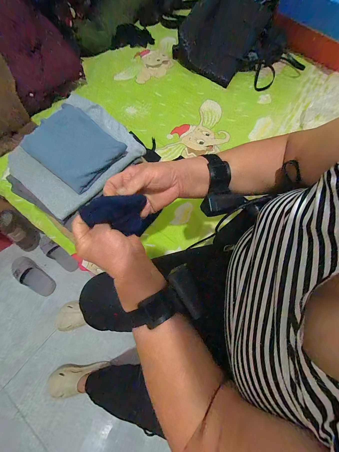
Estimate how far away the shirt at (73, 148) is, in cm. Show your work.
Endpoints: (41, 122), (104, 172)
Actual size ≈ 18.8 cm
Size in pixels = √((104 − 41)² + (172 − 122)²) = 80 px
Focal length ≈ 200 px
Distance = focal length × actual size ÷ size in pixels = 200 × 18.8 ÷ 80 = 47.0 cm
